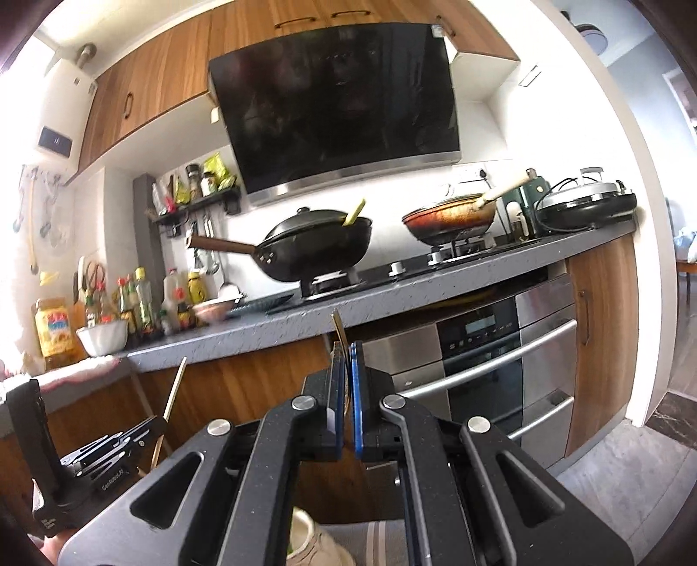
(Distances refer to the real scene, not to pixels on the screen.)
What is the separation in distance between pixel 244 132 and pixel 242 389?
839 millimetres

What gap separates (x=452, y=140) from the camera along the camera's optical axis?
0.934m

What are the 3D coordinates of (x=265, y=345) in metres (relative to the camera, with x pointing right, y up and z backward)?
(-0.138, -0.103, -0.442)

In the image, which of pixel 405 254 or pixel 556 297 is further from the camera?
pixel 405 254

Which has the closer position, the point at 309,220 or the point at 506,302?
the point at 506,302

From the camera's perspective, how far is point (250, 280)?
1.031 metres

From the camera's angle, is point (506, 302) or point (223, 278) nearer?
point (506, 302)

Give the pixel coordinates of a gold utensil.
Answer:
(339, 328)

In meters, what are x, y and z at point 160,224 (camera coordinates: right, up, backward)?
(-0.797, 0.261, -0.940)

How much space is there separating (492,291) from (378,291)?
0.268m

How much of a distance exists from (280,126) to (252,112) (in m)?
0.120

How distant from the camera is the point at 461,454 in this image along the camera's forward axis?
6.5 cm

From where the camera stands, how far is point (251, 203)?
0.974 meters

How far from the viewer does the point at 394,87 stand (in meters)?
0.787

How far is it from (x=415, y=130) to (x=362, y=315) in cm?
83.6

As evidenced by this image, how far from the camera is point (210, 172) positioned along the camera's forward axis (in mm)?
899

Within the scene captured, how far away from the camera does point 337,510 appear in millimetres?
482

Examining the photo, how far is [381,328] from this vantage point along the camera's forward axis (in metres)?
0.507
